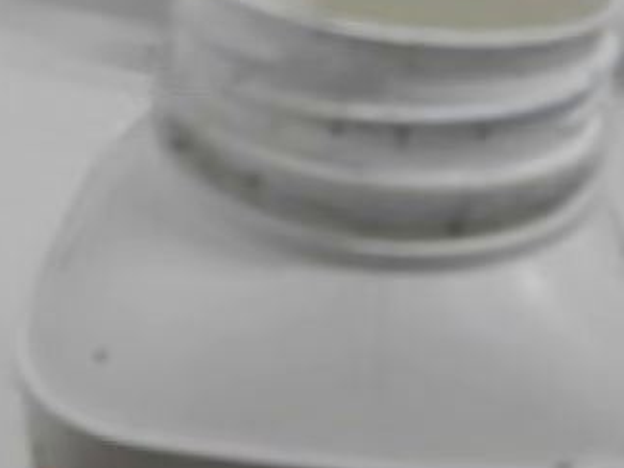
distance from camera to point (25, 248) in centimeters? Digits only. 23.6
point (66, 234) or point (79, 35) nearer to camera point (66, 234)
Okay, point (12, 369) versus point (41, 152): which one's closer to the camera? point (12, 369)
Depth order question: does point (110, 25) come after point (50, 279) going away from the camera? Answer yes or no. Yes
